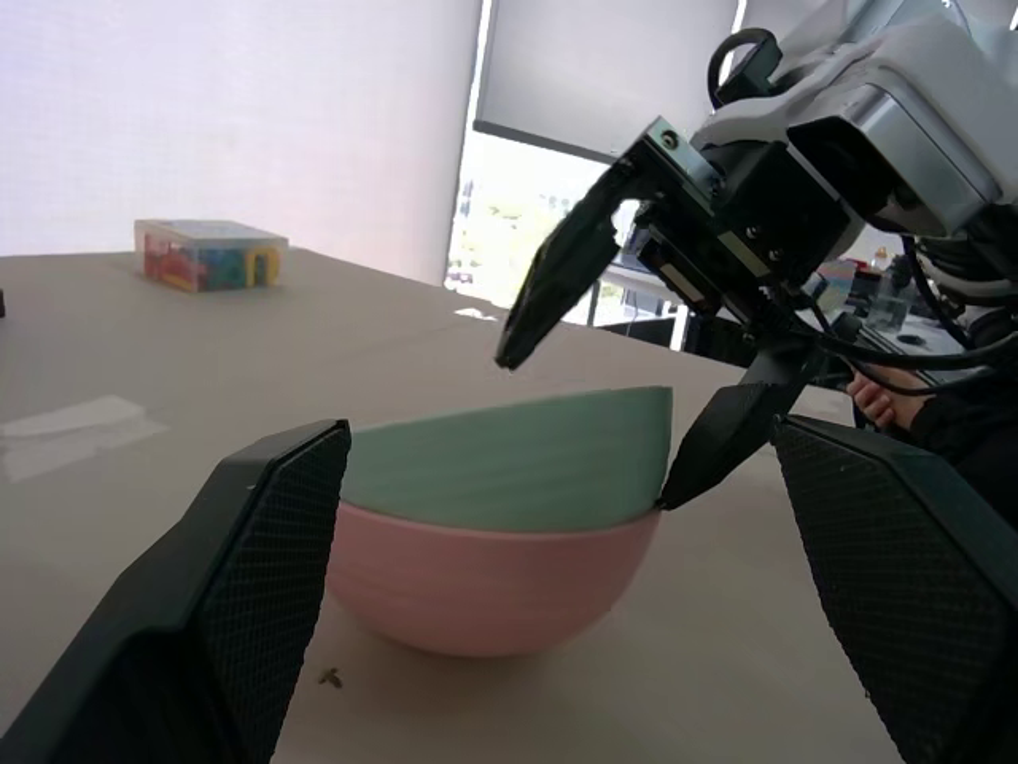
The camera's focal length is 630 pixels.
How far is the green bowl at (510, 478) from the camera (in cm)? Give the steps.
Physical span ~ 3.4 cm
Edges: (502, 408), (517, 530)
Apparent span = sqrt((517 - 502)**2 + (530 - 408)**2) = 123 px
Depth = focal length * physical span / apparent span = 630 * 3.4 / 123 = 17.4 cm
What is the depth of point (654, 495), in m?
0.19
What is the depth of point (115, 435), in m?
0.33
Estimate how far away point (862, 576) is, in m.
0.08
